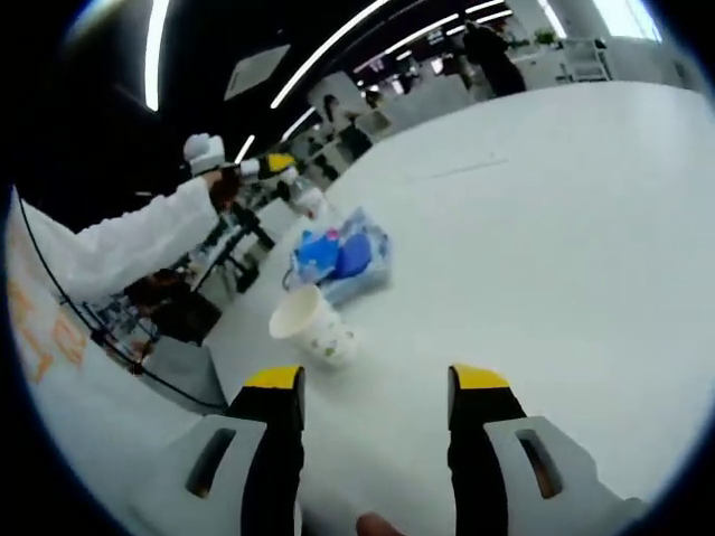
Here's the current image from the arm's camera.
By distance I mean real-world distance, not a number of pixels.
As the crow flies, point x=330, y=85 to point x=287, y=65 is 108 cm.
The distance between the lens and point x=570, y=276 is 15 cm.
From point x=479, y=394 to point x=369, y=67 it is 403 cm.
